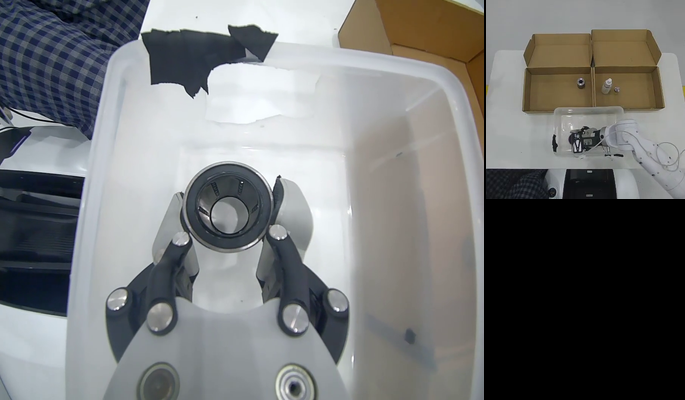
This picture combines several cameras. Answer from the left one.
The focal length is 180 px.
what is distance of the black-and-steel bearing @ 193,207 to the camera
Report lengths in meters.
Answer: roughly 0.107 m
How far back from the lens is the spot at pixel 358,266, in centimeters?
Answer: roughly 15.7 cm
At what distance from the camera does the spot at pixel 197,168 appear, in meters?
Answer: roughly 0.175 m
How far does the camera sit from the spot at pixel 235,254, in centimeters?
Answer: roughly 16.3 cm
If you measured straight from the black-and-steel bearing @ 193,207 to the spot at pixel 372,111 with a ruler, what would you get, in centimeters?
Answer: roughly 14.2 cm
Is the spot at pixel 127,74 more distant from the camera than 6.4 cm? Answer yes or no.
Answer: yes
